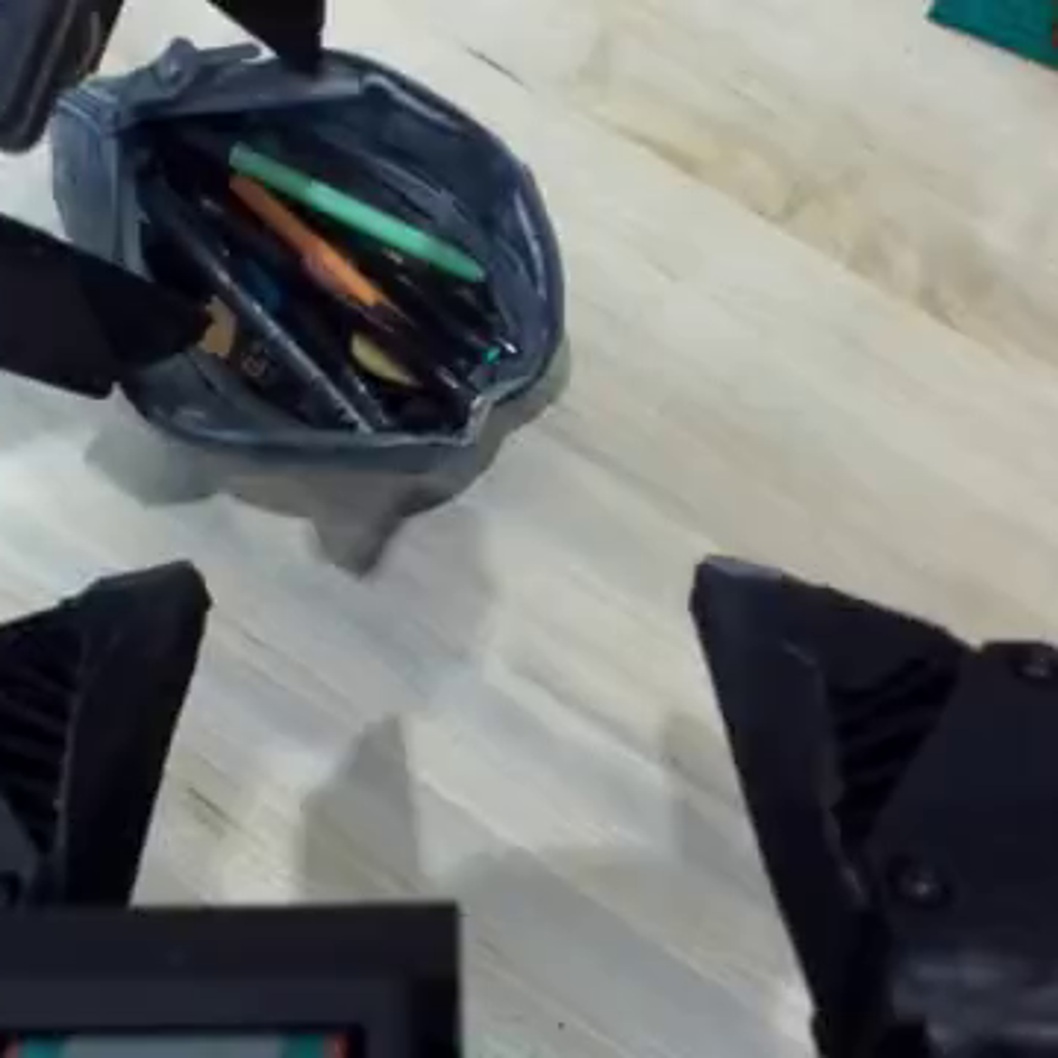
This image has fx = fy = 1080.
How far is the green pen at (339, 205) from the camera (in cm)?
42.4
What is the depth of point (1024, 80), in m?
0.48
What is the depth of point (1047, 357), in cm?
45.5
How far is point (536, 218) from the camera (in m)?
0.38
